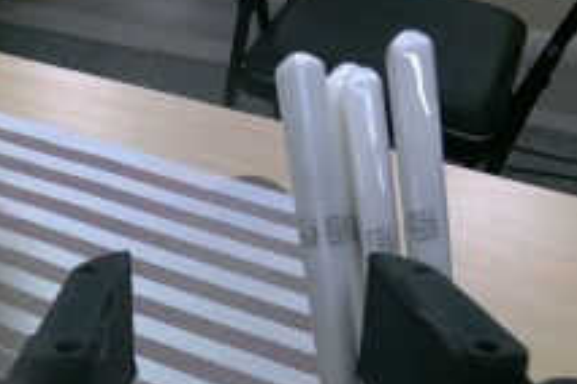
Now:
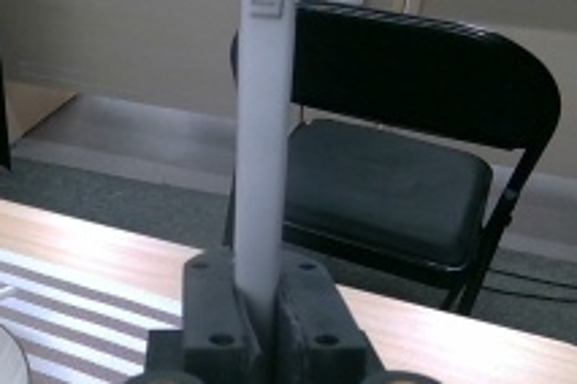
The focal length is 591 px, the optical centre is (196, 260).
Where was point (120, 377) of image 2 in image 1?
[98, 254]
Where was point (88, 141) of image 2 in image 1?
[71, 3]
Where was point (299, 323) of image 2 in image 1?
on the gripper
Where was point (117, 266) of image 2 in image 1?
[96, 120]
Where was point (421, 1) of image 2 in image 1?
out of view
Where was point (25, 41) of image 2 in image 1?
out of view
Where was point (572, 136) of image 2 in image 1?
out of view
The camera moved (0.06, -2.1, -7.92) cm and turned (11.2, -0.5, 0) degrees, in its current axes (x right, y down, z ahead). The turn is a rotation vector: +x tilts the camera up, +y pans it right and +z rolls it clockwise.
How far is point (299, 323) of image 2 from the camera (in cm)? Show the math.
In image 1: it moves with the camera, so can't triangulate
Estimated depth ≈ 8.3 cm
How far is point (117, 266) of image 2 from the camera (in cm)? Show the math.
In image 1: (96, 120)
Lens distortion: small
Corrected for the turn = (96, 120) rotated by (-11.2, 0.5, 0) degrees = (104, 238)
Disparity in y = 238 − 266 = -28 px
Pixels from centre = 238 − 260 = -22 px
Depth = (focal length × move down − pixels from centre × move ahead) ÷ disparity = (591 × (-2.1) − (-22) × (-7.92)) ÷ (-28) = (-1241.1 − 174.24) ÷ (-28) = -1415.34 ÷ (-28) = 50.5 cm
